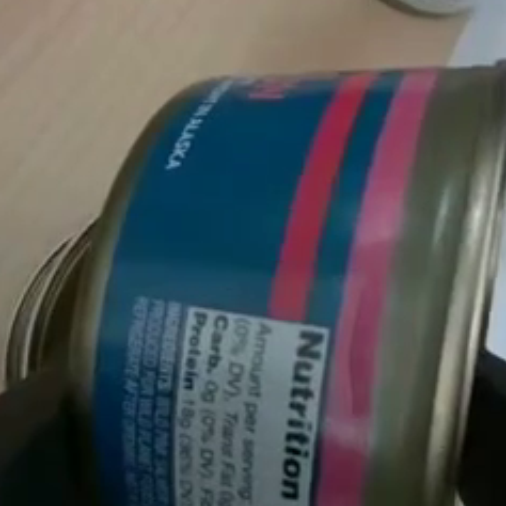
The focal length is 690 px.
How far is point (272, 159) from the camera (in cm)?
8.5
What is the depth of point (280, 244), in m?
0.079
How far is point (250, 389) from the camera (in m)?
0.078
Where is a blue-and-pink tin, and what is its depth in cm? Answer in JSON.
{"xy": [306, 314], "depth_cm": 7.6}
